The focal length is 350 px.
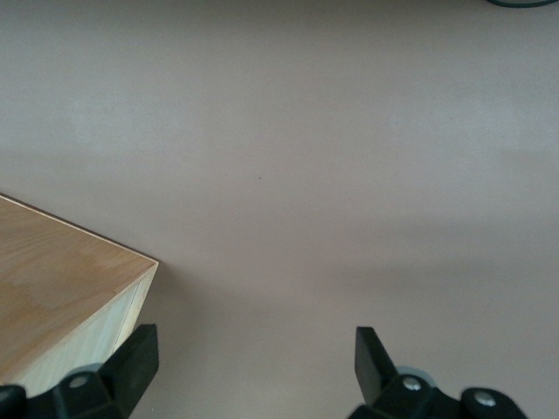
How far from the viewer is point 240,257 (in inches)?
23.55

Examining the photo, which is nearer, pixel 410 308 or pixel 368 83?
pixel 368 83

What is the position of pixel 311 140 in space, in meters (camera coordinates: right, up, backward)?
(0.043, 0.106, -0.558)

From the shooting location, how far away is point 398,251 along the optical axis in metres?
0.59

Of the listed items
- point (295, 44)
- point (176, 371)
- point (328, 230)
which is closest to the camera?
point (295, 44)

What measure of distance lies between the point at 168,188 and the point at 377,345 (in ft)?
1.69

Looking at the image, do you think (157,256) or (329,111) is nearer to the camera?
(329,111)

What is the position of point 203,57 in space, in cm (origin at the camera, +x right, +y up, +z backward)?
(-12.6, 23.1, -53.7)

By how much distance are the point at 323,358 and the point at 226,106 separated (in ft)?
1.54

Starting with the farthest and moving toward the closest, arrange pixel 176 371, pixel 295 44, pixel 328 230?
pixel 176 371 > pixel 328 230 > pixel 295 44

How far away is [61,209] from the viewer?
587 millimetres

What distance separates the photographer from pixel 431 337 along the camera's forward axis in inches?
24.39

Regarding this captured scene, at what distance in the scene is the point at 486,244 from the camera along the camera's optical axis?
58.4 centimetres

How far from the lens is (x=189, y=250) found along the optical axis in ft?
1.96

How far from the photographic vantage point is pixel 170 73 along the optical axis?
1.785 ft

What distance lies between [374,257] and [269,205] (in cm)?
20.0

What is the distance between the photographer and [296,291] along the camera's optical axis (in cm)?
60.6

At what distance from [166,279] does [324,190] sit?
1.035 feet

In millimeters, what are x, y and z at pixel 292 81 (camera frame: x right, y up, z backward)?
(11, 196, -541)

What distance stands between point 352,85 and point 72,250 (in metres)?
0.50

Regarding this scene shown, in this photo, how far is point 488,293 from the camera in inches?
23.67

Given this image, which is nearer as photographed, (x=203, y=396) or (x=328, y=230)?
(x=328, y=230)

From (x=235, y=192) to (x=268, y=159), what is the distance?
3.08 inches
